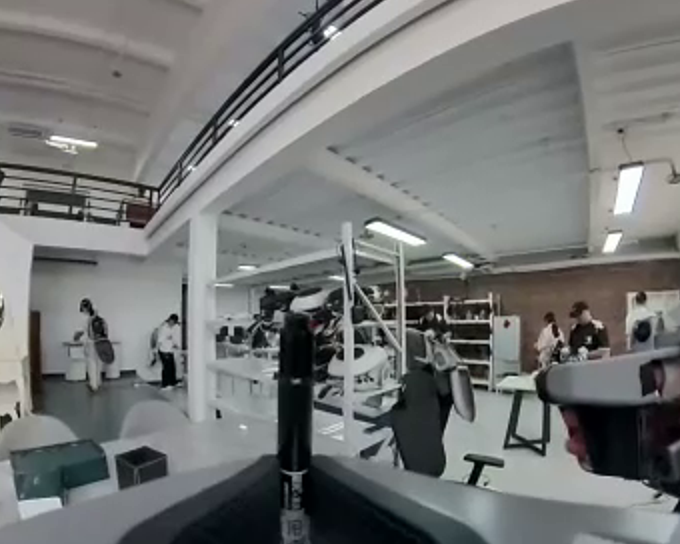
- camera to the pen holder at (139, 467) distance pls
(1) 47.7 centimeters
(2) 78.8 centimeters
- 1
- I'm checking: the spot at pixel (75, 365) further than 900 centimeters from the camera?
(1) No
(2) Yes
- 1
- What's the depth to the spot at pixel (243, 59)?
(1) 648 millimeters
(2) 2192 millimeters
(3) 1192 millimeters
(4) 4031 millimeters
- 4
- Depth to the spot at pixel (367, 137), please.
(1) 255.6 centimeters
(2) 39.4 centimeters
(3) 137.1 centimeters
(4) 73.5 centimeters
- 1
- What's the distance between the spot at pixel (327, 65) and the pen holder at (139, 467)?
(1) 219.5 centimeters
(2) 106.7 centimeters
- 1
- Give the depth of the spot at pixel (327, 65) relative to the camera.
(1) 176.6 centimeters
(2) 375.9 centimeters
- 1
